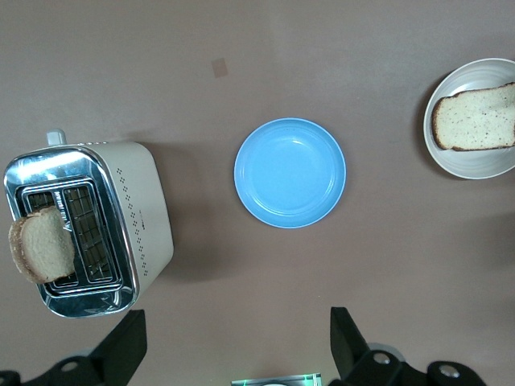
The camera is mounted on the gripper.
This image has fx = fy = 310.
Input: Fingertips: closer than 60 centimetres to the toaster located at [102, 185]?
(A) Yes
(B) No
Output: (A)
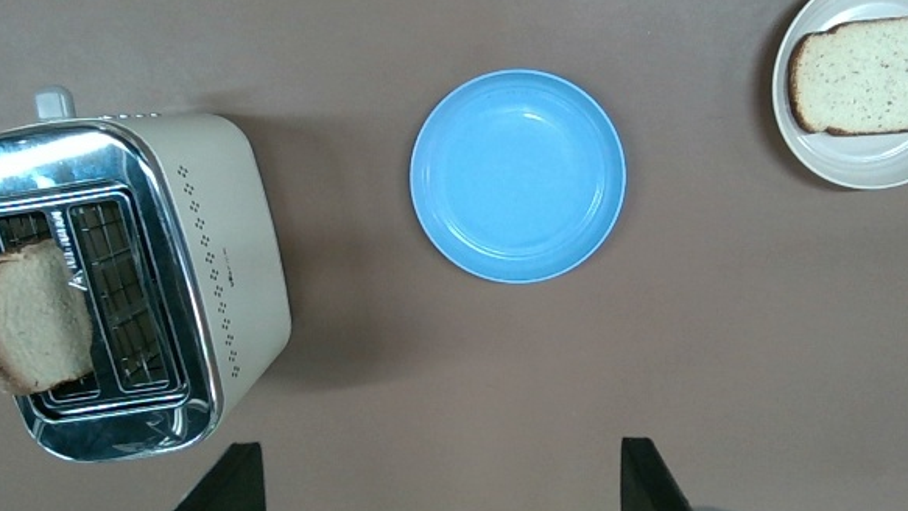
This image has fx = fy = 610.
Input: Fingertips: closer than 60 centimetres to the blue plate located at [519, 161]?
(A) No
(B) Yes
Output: (B)
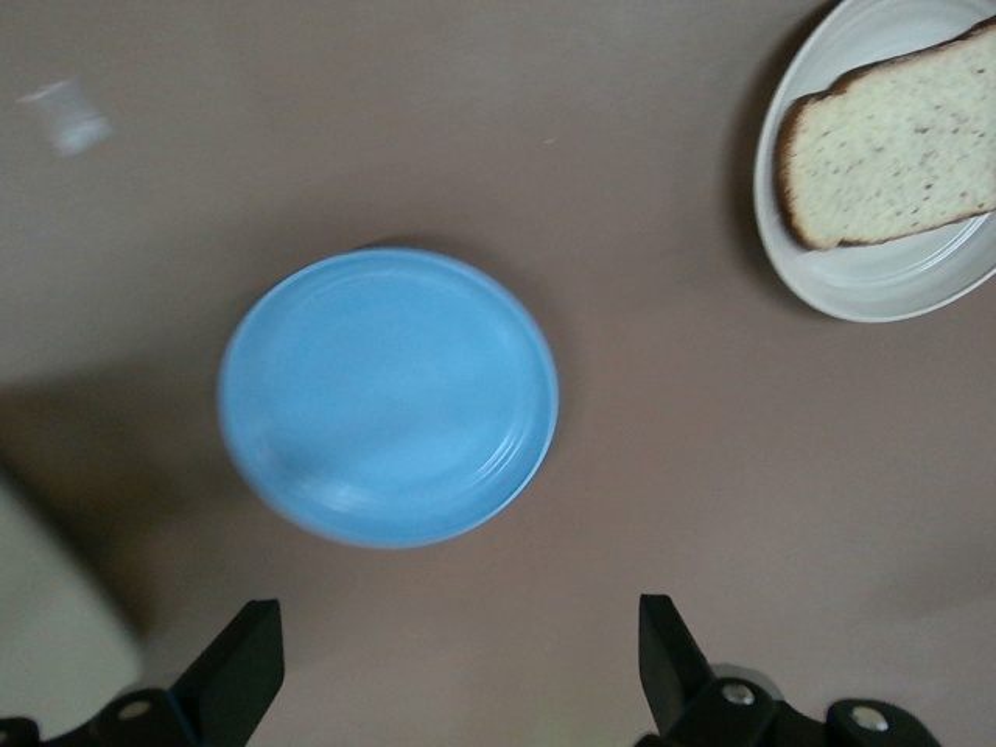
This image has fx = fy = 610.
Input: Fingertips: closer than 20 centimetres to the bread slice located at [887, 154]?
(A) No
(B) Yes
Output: (A)
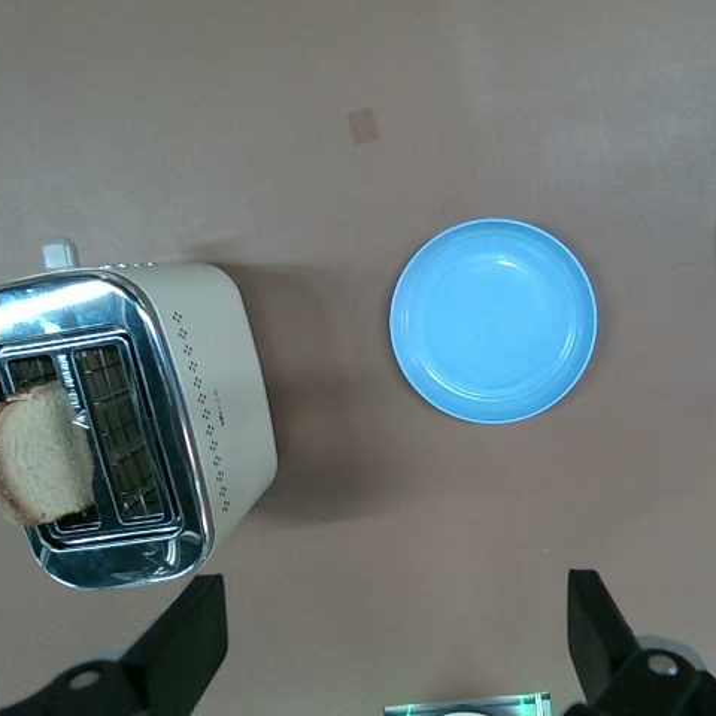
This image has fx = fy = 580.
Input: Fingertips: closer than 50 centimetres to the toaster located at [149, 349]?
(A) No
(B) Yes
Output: (B)
